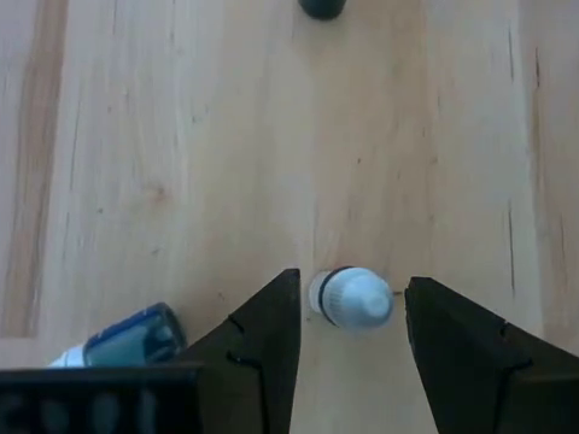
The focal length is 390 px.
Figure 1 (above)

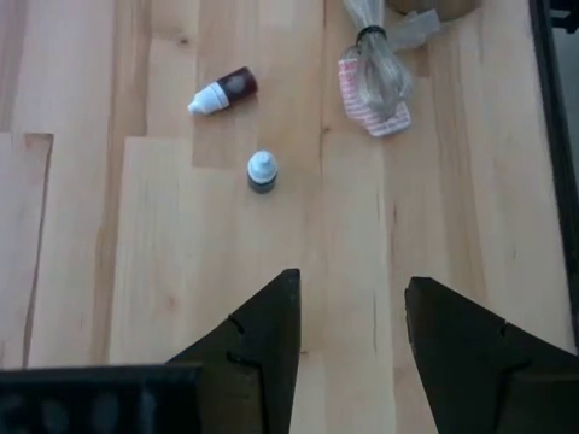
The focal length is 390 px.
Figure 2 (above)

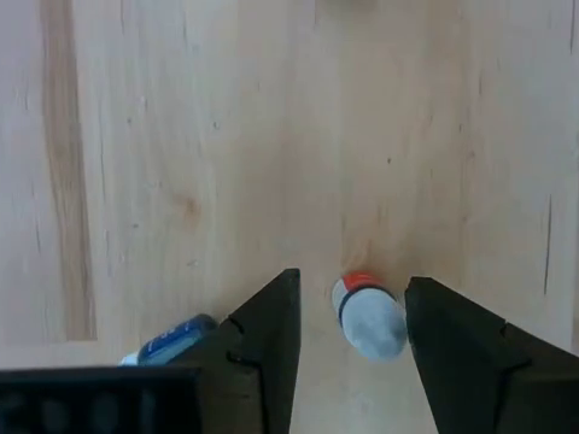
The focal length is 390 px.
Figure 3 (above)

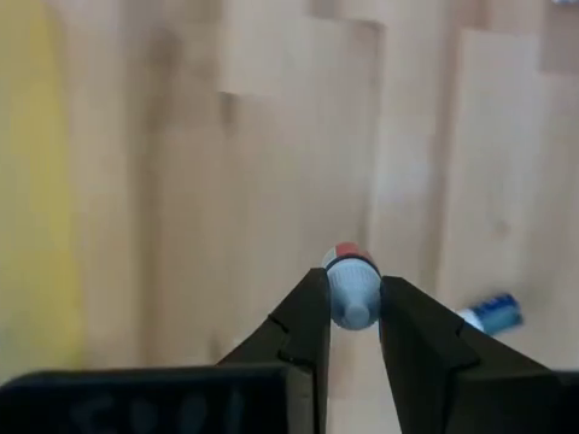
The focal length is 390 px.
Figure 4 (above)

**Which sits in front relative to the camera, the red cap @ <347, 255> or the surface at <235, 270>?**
red cap @ <347, 255>

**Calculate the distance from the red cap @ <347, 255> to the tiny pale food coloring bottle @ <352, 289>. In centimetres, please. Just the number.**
1.7

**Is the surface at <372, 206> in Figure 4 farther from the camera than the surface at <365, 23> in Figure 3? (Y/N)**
Y.

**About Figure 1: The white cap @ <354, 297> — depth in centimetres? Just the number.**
10.1

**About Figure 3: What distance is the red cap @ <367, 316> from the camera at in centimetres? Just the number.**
10.4

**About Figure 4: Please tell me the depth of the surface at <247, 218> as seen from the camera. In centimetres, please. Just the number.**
22.8

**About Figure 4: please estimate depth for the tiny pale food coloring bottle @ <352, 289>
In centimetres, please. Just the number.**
9.8

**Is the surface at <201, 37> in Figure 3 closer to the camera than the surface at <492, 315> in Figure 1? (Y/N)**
N.

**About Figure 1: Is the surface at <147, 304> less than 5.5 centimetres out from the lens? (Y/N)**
N.

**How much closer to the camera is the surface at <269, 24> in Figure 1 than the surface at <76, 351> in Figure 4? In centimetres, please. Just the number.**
9.6

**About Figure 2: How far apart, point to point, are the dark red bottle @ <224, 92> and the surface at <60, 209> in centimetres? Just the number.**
12.8

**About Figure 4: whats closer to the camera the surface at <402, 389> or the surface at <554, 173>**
surface at <402, 389>

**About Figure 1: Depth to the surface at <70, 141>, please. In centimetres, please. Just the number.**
13.7

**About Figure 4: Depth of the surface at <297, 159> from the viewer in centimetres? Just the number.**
22.2

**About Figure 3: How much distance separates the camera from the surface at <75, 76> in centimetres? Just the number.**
13.5

